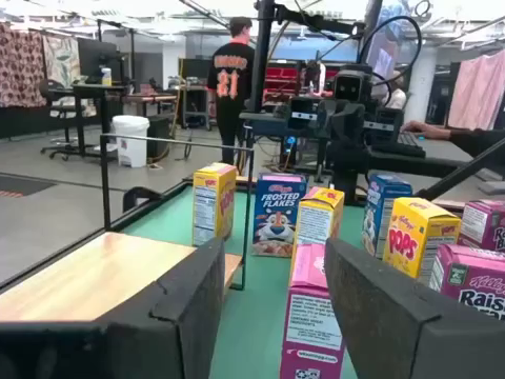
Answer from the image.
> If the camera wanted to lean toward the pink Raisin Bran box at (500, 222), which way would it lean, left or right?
right
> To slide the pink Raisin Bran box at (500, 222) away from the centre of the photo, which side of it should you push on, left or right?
left
